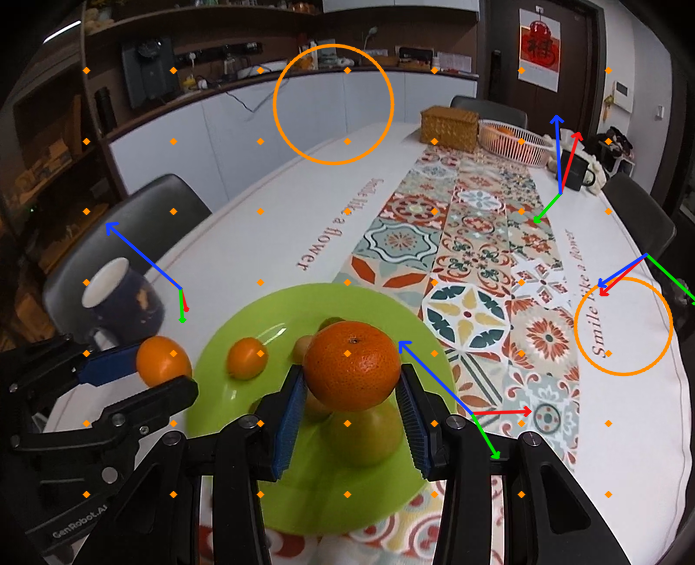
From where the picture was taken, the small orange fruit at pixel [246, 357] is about 0.201m away.
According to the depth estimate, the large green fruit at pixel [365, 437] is 0.145m from the camera.
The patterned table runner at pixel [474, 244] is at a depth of 0.329m.
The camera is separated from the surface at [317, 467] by 0.164m.
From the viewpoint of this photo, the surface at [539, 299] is 0.260m away.
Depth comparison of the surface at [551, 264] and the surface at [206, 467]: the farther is the surface at [551, 264].
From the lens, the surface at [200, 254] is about 0.352m away.
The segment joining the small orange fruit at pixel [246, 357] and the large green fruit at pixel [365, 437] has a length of 0.114m.
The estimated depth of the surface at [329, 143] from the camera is 0.670m.
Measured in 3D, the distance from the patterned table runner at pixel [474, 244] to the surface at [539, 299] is 0.116m.
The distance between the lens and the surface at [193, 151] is 0.742m.
